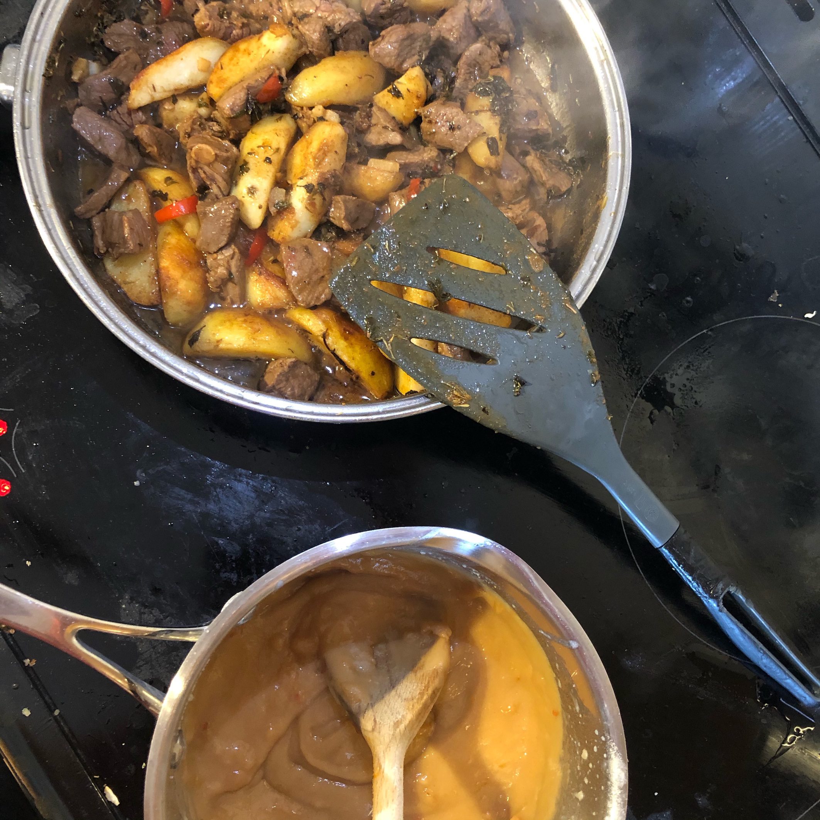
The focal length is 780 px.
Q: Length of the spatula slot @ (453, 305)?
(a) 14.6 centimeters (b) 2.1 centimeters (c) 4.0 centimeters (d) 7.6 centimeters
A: d
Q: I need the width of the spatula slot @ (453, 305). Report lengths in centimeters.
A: 0.8 centimeters
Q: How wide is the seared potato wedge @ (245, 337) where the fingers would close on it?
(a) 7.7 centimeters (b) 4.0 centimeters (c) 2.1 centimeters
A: c
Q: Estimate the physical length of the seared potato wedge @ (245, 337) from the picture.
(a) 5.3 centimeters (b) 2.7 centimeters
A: a
